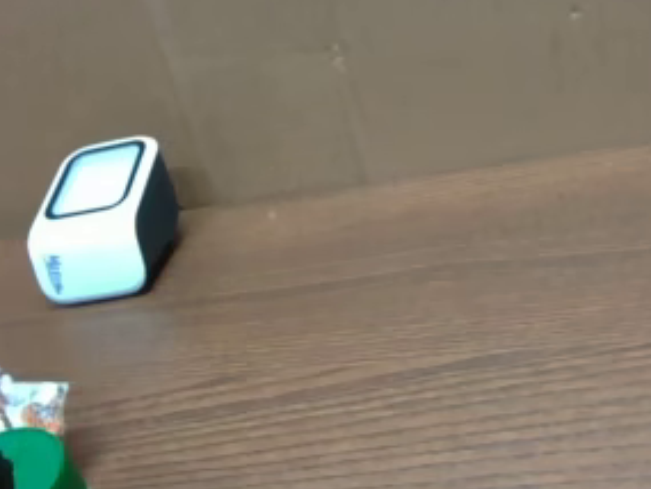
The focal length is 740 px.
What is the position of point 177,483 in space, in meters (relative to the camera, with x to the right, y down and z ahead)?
(-0.074, 0.120, 0.386)

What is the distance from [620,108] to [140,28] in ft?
1.33

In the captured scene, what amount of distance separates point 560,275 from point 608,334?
6.9 cm

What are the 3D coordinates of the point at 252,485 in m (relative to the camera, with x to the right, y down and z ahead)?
(-0.034, 0.116, 0.369)

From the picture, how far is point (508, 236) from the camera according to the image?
1.668 ft

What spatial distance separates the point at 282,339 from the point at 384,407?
0.347ft

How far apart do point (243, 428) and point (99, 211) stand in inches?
9.62

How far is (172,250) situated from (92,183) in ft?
0.28

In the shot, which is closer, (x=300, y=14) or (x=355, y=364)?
(x=355, y=364)

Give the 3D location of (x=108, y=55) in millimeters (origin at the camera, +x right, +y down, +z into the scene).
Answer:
(-189, -166, 659)

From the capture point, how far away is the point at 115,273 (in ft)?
1.88

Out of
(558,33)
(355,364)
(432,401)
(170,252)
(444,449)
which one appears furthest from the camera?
(170,252)

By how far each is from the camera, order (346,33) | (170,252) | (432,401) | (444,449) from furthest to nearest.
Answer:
(170,252)
(346,33)
(432,401)
(444,449)

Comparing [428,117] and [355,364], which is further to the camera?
[428,117]

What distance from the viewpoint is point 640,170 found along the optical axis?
1.771 feet

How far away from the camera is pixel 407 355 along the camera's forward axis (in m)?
0.42

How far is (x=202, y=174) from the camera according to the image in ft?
2.29

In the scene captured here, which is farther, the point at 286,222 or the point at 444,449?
the point at 286,222

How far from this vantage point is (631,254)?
1.467 ft

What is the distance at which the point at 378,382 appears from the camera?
410mm

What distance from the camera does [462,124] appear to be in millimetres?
609

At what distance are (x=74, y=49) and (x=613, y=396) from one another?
1.760 feet

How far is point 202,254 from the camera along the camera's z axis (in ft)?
2.02
